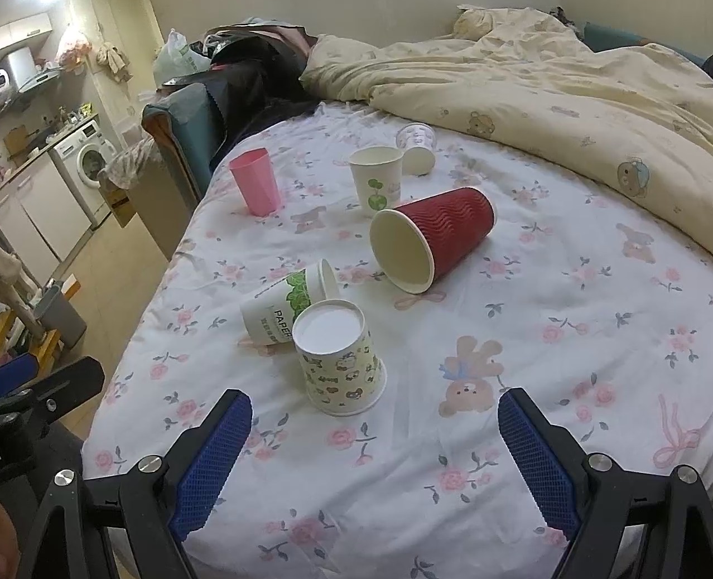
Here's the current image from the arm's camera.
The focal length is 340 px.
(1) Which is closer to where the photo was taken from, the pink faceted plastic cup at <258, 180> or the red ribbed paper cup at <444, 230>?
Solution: the red ribbed paper cup
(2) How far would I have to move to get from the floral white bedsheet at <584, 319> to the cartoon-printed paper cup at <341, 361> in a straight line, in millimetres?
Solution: 219 millimetres
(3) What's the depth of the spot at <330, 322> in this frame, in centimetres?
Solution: 24.4 centimetres
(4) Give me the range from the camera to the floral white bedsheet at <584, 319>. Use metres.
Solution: 0.261 metres
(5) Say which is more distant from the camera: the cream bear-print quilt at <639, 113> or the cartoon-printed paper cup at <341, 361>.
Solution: the cream bear-print quilt
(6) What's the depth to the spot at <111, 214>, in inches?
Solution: 89.6 inches
